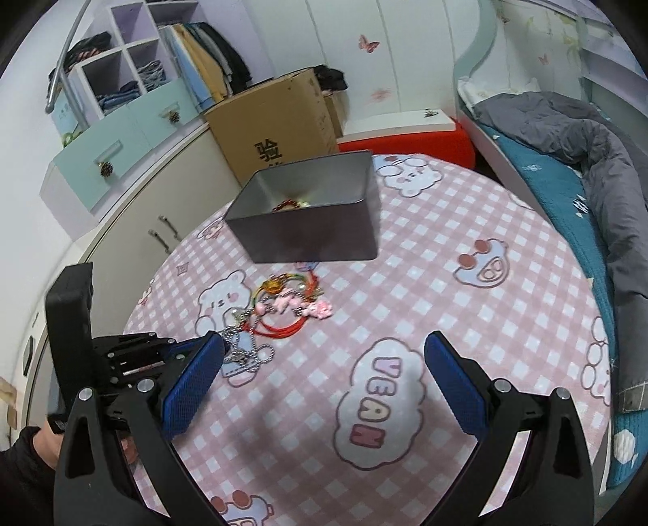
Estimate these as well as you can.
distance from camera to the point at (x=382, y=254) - 23cm
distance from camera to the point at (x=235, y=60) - 99cm
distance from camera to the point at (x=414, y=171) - 30cm
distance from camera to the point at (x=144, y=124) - 66cm
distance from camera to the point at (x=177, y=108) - 80cm
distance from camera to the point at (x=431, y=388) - 14cm
